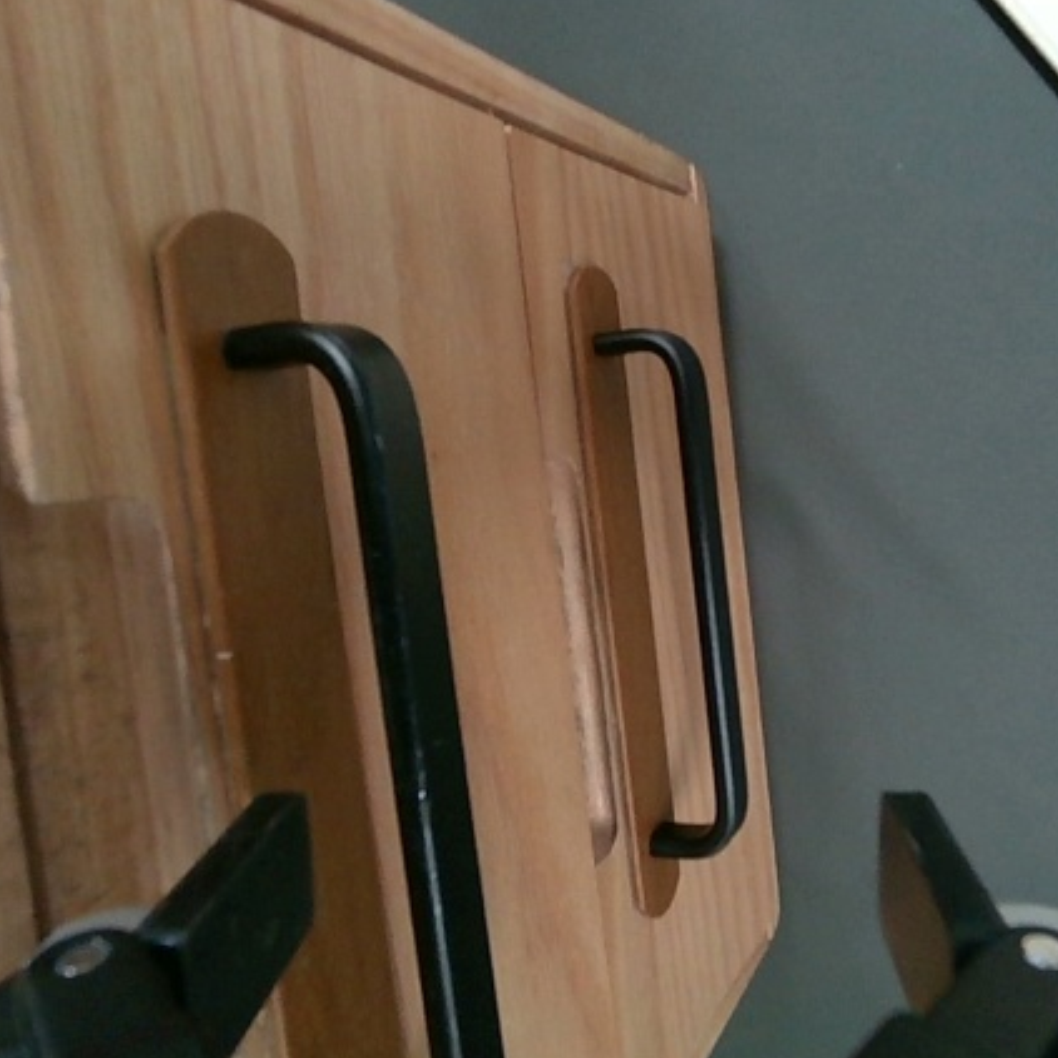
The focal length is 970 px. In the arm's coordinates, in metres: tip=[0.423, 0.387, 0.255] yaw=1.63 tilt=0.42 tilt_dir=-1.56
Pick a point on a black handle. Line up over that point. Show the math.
Black handle: at (688, 841)
Going straight down, the gripper lands at: (894, 536)
Error right in the picture ≈ -0.040 m
Error up in the picture ≈ -0.079 m
Picture right, in the arm's axes = (cos(yaw), sin(yaw)) = (cos(1.63), sin(1.63)) = (-0.059, 0.998)
Picture up, in the arm's axes = (-sin(yaw), cos(yaw)) = (-0.998, -0.059)
Move = error right × picture right + error up × picture up = -0.040 × (-0.059, 0.998) + (-0.079) × (-0.998, -0.059) = (0.081, -0.035) m
New position = tip + move = (0.423, 0.387) + (0.081, -0.035) = (0.504, 0.352) m
Length of the move = √(0.081² + (-0.035)²) = 0.088 m
Already lined up (within 0.02 m)? 0.088 ≥ 0.02, so no
